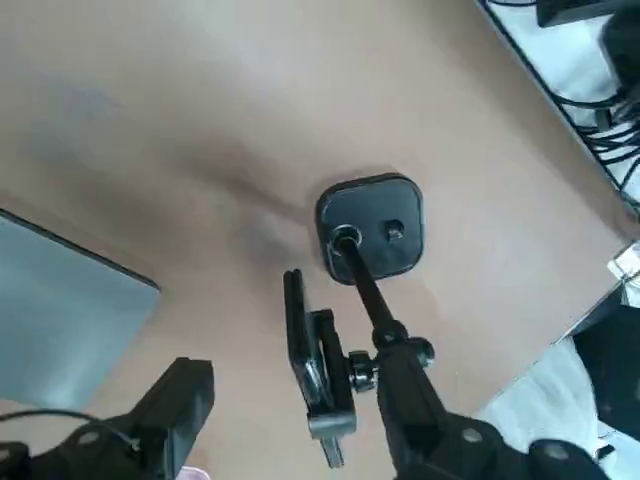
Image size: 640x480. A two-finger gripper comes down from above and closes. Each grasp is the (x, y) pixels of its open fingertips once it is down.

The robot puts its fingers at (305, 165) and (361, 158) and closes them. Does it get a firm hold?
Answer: No

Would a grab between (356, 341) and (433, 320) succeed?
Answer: Yes

